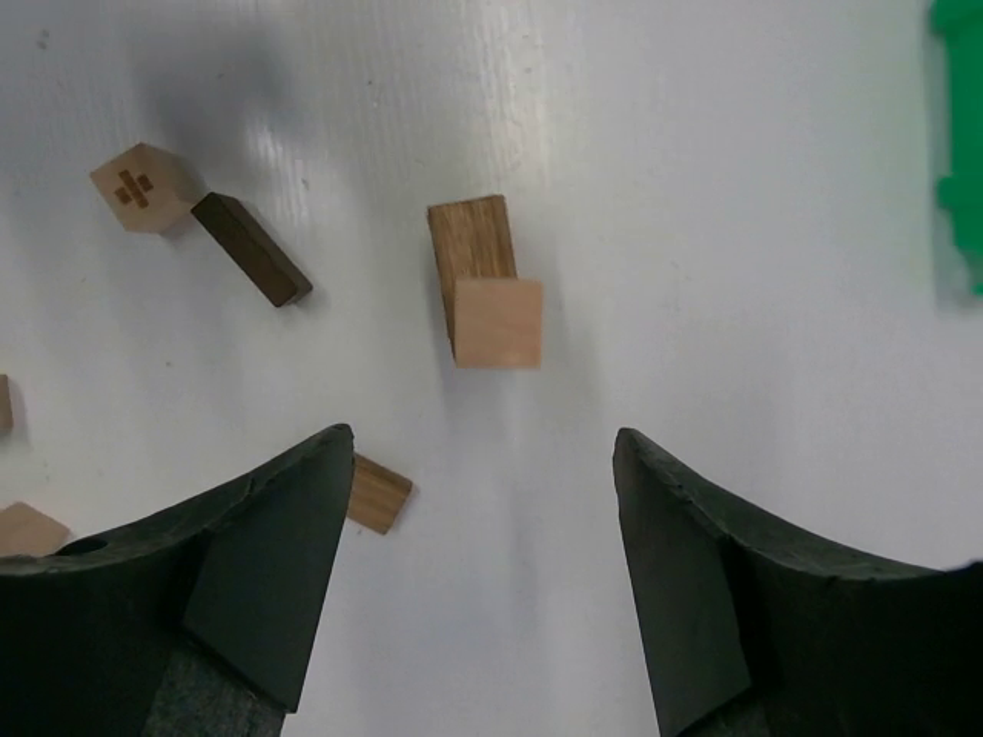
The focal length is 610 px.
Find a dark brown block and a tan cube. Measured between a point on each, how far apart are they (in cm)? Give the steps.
Dark brown block: at (223, 215), depth ≈ 27.7 cm
Tan cube: at (145, 185), depth ≈ 27.3 cm
Difference across the image ≈ 3.7 cm
Depth difference = 27.7 − 27.3 = 0.4 cm
Distance = √(difference across the image² + depth difference²) = √(3.7² + 0.4²) = 3.7 cm
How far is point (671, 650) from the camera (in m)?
0.098
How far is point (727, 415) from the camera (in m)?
0.337
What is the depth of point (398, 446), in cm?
33.0
